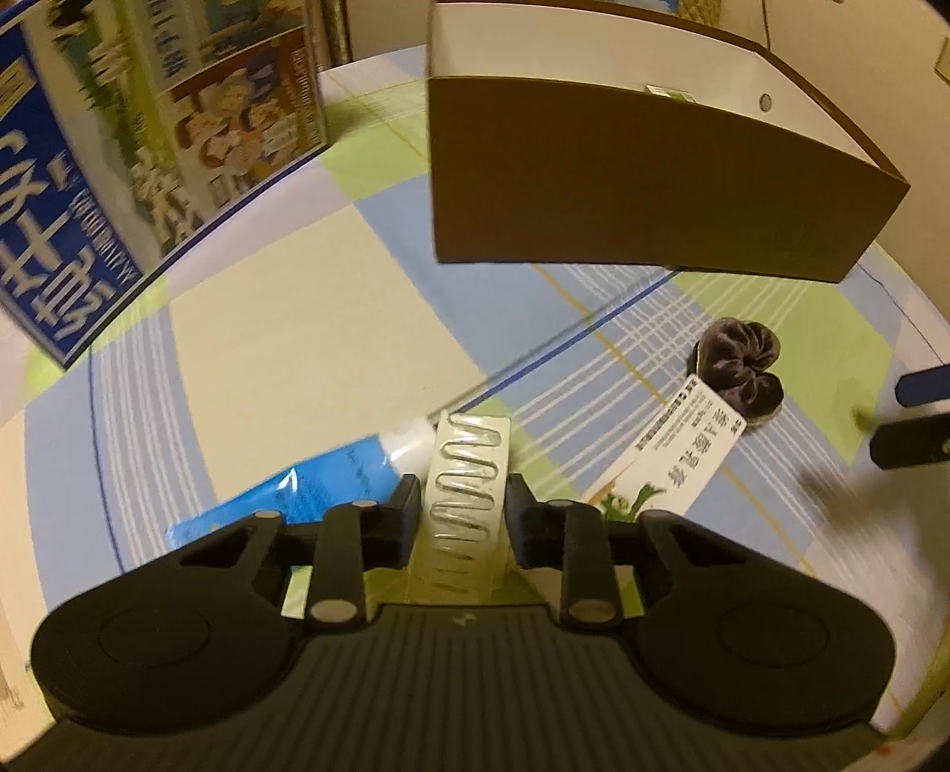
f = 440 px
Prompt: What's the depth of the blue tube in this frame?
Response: 7.0 in

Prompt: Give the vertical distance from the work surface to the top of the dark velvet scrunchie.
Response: 1.5 in

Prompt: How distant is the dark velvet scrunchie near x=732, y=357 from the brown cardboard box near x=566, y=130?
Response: 5.4 in

